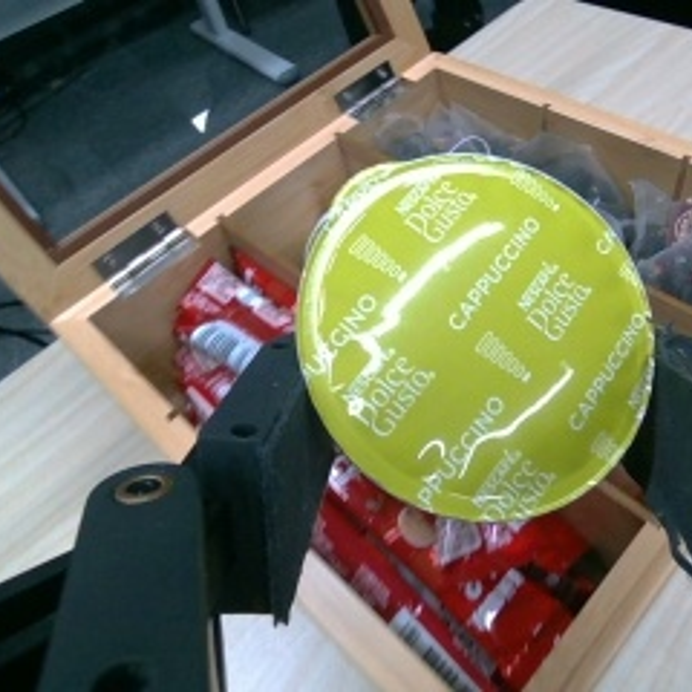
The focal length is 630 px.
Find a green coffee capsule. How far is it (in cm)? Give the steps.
Location: (477, 338)
Opposite edges: (474, 157), (474, 520)
Size in pixels = 520 - 157 = 363 px
True size: about 5.0 cm
Depth = focal length * true size / size in pixels = 630 * 5.0 / 363 = 8.7 cm
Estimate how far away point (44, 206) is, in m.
1.480
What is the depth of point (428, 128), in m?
0.315
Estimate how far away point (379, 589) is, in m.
0.179
